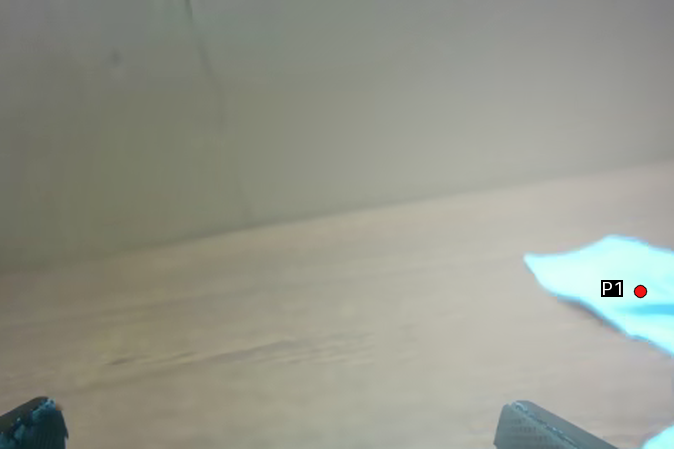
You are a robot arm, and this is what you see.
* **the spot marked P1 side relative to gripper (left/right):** Right.
